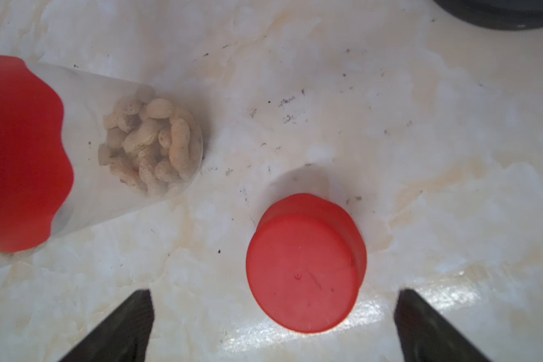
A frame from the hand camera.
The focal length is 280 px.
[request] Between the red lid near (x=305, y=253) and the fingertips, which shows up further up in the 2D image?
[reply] the red lid near (x=305, y=253)
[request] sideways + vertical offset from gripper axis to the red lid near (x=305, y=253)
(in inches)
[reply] right: 0.6 and down: 0.9
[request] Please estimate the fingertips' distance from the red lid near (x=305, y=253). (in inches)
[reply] 2.1
